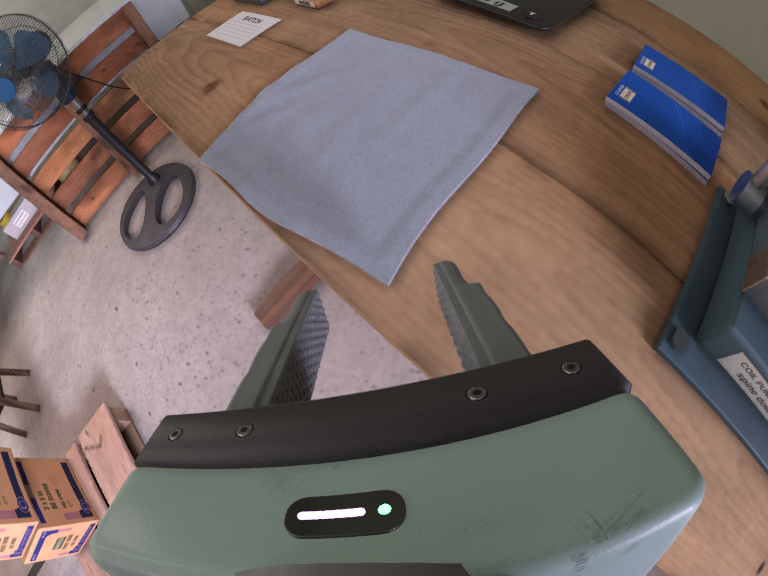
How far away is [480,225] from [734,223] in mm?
246

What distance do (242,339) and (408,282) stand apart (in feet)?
3.157

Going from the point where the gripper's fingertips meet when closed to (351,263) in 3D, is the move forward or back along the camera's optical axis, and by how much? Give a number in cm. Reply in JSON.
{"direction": "forward", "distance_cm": 6.2}

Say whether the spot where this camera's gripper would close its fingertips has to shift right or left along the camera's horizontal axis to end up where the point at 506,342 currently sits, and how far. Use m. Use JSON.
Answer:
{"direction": "right", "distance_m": 0.038}

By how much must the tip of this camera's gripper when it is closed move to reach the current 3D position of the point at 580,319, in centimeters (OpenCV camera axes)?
(13.4, 1.6, 2.6)

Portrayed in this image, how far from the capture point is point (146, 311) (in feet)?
3.792

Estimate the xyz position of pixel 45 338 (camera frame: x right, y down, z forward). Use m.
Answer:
(-1.750, 0.261, 1.219)

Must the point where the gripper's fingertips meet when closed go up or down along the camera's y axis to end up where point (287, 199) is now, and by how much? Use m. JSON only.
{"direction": "up", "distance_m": 0.076}

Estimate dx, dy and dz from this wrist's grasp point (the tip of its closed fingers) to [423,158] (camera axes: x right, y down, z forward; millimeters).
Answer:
(34, -107, 80)

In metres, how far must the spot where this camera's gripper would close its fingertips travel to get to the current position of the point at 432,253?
0.073

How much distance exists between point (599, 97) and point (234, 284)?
1.137 m

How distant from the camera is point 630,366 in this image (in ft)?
0.641

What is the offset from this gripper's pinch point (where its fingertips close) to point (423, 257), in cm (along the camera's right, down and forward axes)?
(3.0, -2.6, 5.6)

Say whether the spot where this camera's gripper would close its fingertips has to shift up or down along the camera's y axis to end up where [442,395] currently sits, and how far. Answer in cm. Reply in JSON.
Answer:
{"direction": "down", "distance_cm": 1.7}

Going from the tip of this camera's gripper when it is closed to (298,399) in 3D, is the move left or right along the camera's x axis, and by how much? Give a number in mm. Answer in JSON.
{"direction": "left", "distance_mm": 28}

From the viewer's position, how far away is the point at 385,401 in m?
0.071

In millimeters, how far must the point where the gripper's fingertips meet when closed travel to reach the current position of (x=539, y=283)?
115

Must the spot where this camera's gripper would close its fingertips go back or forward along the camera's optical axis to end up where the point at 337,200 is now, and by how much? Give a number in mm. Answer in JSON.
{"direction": "forward", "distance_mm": 78}

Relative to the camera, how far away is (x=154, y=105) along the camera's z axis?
375 millimetres

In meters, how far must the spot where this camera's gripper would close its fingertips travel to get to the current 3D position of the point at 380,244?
0.069
